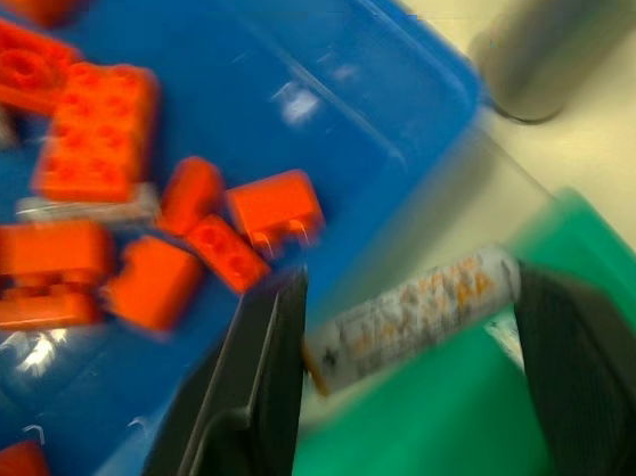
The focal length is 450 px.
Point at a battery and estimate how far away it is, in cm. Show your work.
Position in the image: (413, 305)
Opposite edges: (309, 368), (518, 266)
Size in pixels = √((518 - 309)² + (368 - 266)²) = 233 px
True size ≈ 4.8 cm
Depth = focal length × true size / size in pixels = 450 × 4.8 / 233 = 9.3 cm
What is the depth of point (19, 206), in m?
0.178
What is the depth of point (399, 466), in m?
0.172
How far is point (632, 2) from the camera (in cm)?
16.9
